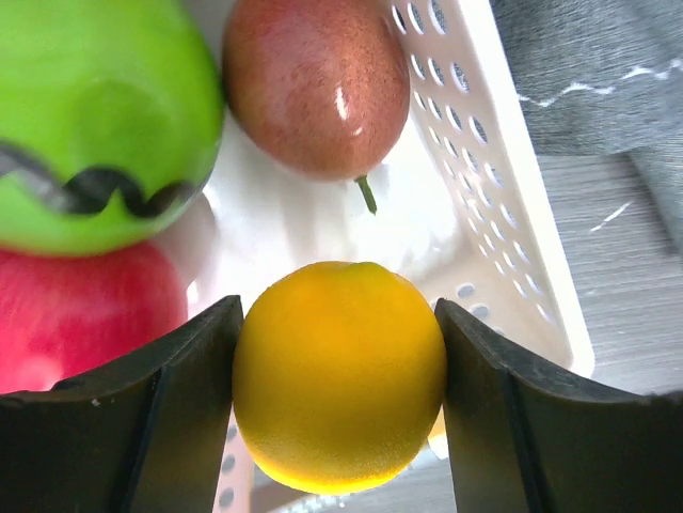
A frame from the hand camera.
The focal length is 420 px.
Question: How far into the scene is the yellow round fruit, counting from the camera? Tell me briefly. If it isn't there, say "absent".
Answer: The yellow round fruit sits about 10.2 cm away.

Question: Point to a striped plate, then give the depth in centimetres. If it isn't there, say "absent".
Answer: absent

Question: Do you have the red fruit in sight? Yes or no?
Answer: yes

